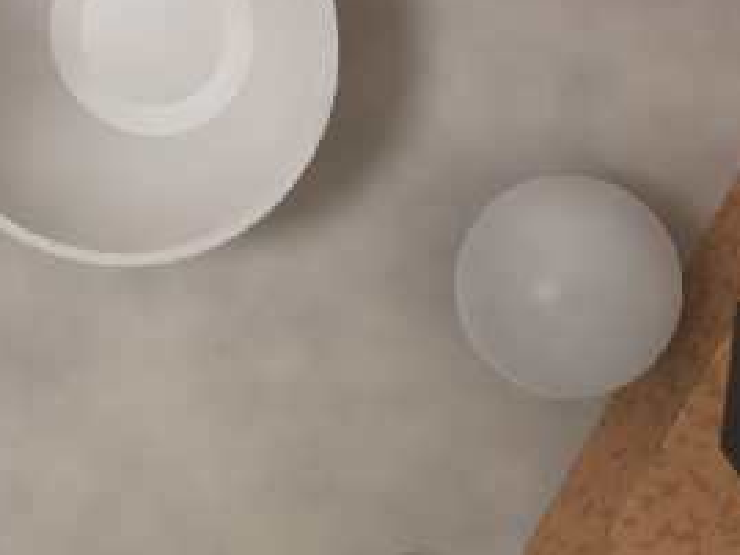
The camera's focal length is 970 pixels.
How far off is the bowl at [111, 39] from the ball at [568, 287], in cm? Reply in plain English.
About 14cm.
Give me the depth of the surface at [105, 366]. I need it in cm. Reply in plain English.
The camera is 29cm from the surface at [105, 366].
Which has the lower depth value, the surface at [614, 539] or the ball at [568, 287]? Reply in plain English.
The nearer one is the ball at [568, 287].
